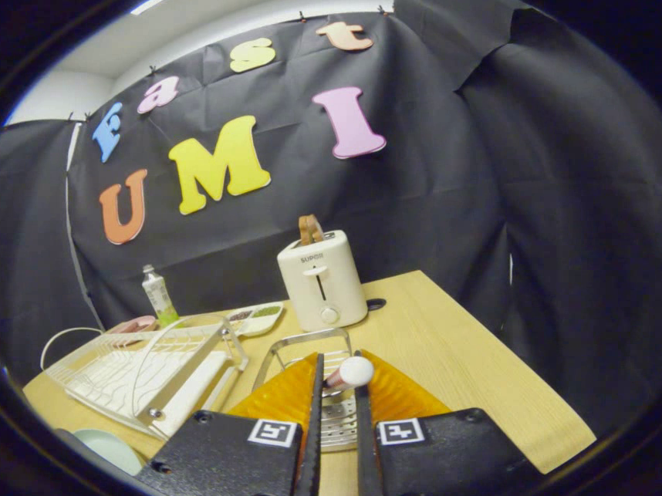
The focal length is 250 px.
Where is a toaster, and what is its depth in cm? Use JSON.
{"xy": [319, 269], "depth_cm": 37.0}
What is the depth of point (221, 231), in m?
0.714
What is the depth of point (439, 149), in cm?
67.5
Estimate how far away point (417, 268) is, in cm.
73.6
